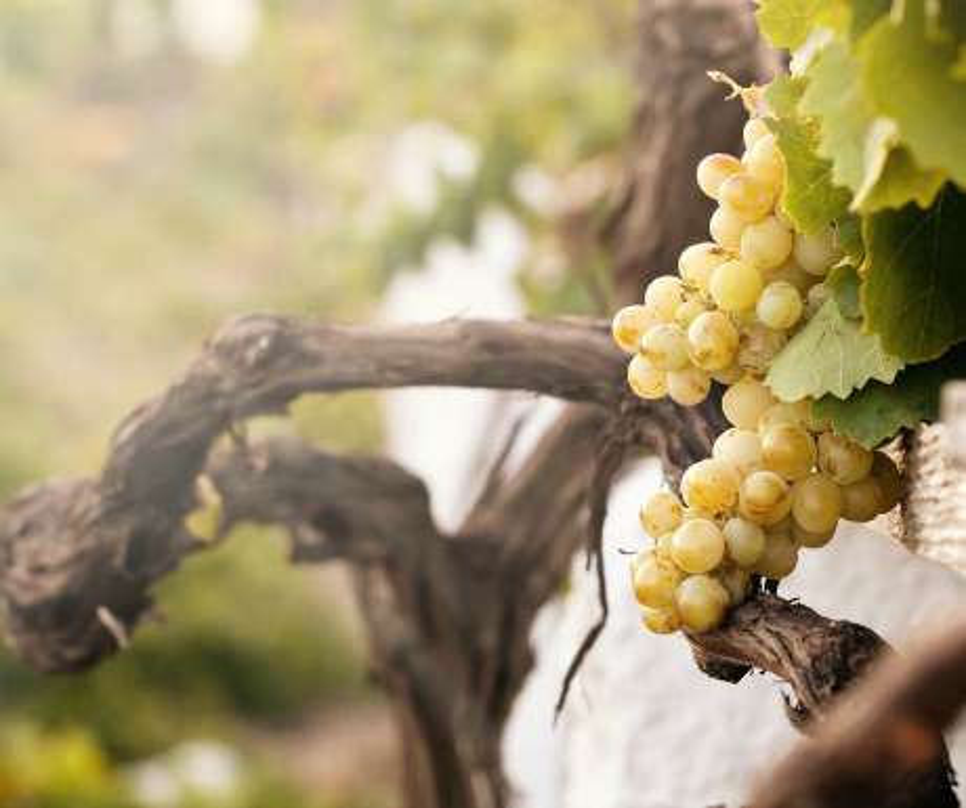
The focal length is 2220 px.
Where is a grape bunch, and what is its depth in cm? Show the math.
Pixel: (765, 437)
Edge pixels: (715, 626), (752, 118)
Span in pixels = sqrt((752 - 715)^2 + (626 - 118)^2) = 509 px
Real span ≈ 16.7 cm
Depth = focal length * real span / span in pixels = 2220 * 16.7 / 509 = 72.8 cm
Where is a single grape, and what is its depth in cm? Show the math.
Pixel: (817, 504)
Edge pixels: (813, 475), (820, 532)
Span in pixels = sqrt((820 - 813)^2 + (532 - 475)^2) = 57 px
Real span ≈ 1.9 cm
Depth = focal length * real span / span in pixels = 2220 * 1.9 / 57 = 74.0 cm
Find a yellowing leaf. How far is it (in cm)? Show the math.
Pixel: (830, 359)
Edge pixels: (769, 372), (899, 359)
Span in pixels = sqrt((899 - 769)^2 + (372 - 359)^2) = 131 px
Real span ≈ 4.1 cm
Depth = focal length * real span / span in pixels = 2220 * 4.1 / 131 = 69.5 cm
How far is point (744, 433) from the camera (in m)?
0.74
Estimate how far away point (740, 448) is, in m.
0.73
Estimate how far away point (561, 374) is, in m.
0.90
